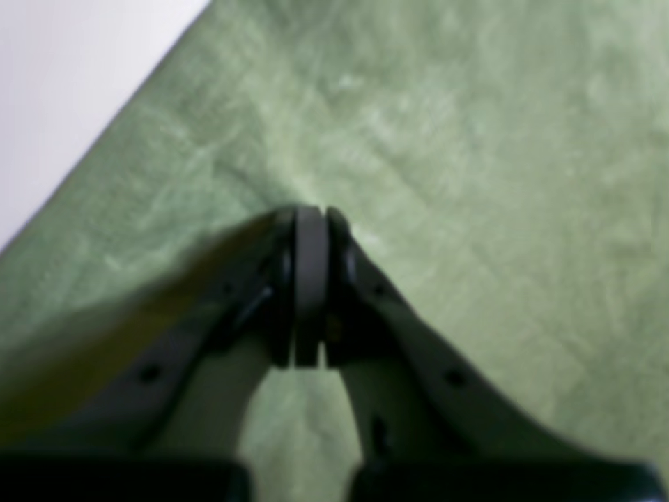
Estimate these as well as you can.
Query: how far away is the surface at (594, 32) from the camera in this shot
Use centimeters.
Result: approximately 17.5 centimetres
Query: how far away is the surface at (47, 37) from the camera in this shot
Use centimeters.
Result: approximately 7.9 centimetres
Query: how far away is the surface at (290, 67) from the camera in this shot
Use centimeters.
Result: approximately 11.1 centimetres
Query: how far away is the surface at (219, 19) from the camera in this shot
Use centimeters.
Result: approximately 9.9 centimetres
